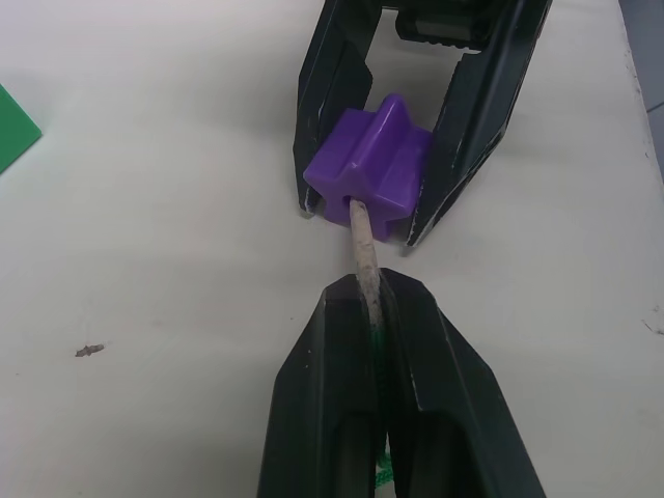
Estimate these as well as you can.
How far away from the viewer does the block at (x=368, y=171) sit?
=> ~10 cm.
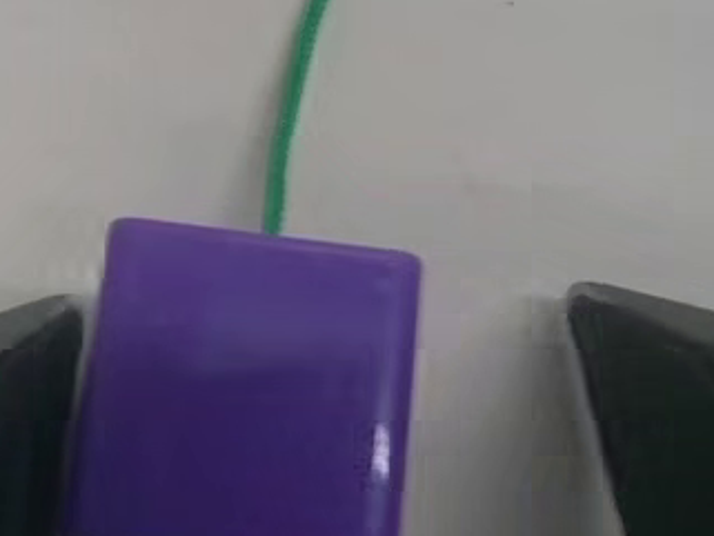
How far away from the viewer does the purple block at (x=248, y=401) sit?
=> ~8 cm.
